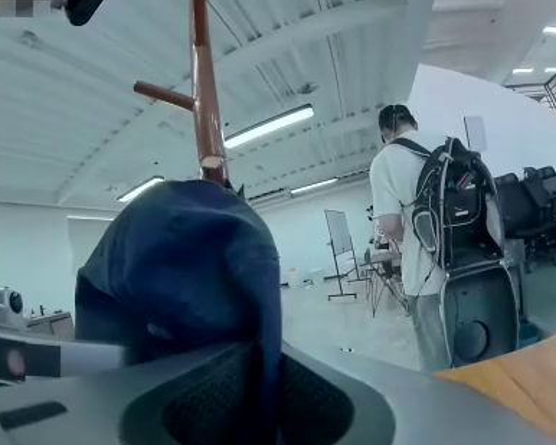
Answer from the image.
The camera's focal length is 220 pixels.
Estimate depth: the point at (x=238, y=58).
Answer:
1.67 m
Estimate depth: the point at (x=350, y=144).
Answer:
4.19 m
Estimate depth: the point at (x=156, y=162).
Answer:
3.26 m
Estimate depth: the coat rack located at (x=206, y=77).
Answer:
0.26 m
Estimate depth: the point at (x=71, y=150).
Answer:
2.19 m
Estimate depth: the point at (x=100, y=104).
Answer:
1.75 m
